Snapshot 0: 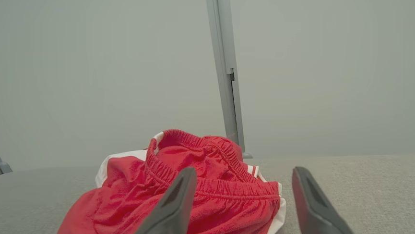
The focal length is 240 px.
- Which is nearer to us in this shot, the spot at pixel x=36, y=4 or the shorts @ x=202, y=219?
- the shorts @ x=202, y=219
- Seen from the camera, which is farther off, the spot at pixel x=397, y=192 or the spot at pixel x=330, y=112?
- the spot at pixel x=330, y=112
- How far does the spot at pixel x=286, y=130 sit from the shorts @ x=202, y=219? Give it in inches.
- approx. 21.5 inches
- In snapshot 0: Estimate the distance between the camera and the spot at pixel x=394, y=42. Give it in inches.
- approx. 21.3 inches
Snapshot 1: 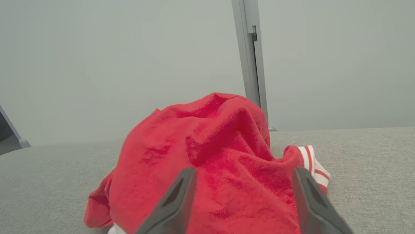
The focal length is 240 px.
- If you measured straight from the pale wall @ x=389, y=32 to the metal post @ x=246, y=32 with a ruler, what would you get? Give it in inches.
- approx. 12.5 inches
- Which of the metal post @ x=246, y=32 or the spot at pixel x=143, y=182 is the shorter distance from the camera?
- the spot at pixel x=143, y=182
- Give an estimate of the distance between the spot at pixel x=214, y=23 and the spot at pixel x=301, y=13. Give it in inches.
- approx. 8.3 inches
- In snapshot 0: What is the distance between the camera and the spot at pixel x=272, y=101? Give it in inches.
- approx. 26.4 inches
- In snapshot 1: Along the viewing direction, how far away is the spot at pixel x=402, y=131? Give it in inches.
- approx. 11.6 inches
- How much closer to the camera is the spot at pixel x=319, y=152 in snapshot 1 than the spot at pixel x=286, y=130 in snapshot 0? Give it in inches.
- 16.0 inches
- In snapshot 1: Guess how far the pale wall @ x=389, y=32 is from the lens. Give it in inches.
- approx. 19.0 inches
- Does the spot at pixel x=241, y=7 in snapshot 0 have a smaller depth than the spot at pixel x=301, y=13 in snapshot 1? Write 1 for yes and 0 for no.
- 0
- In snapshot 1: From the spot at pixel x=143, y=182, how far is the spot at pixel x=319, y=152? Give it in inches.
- approx. 8.5 inches
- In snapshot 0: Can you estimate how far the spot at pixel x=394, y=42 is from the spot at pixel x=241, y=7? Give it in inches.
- approx. 15.2 inches
